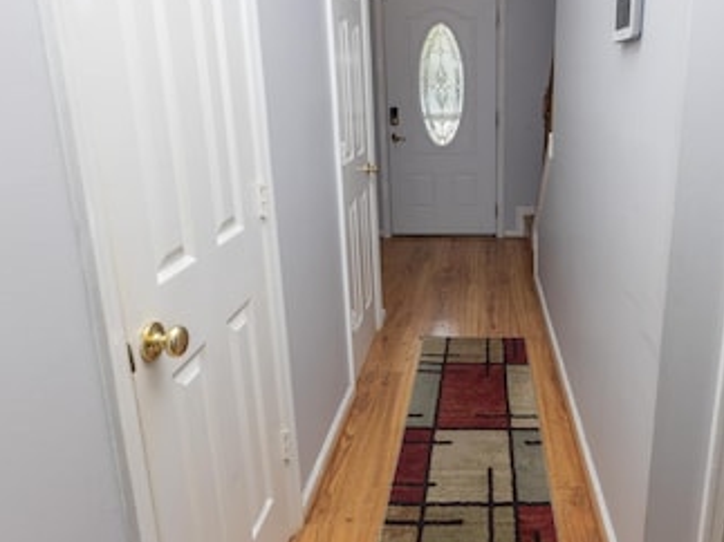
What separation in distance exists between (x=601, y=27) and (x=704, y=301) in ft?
3.52

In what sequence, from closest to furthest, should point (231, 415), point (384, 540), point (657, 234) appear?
point (657, 234) → point (231, 415) → point (384, 540)

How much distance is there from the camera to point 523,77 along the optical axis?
15.2 feet

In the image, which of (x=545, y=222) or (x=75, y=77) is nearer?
(x=75, y=77)

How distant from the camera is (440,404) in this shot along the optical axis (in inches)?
104

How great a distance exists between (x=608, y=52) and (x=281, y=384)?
140 cm

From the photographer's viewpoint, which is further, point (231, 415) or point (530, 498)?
point (530, 498)

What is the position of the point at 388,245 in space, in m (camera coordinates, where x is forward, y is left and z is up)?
(5.01, -0.27, 0.22)

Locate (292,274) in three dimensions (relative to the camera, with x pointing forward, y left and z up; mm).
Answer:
(1928, 187, -4)

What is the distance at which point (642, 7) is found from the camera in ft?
4.30

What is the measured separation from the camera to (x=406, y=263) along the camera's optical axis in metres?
4.55

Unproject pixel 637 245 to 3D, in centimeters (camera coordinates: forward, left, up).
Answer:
(139, -69, 6)

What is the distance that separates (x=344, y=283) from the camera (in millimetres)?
2536

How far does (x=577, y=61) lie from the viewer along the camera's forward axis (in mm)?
2299

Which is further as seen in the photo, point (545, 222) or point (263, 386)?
point (545, 222)

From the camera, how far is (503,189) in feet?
16.2

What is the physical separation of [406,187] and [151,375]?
4.10 metres

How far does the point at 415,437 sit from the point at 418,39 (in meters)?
3.42

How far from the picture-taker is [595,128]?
6.38ft

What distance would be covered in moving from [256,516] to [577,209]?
1588 mm

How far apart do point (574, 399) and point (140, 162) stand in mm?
1894

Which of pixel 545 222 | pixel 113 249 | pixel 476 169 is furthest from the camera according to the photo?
pixel 476 169

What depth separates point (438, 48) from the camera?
473cm
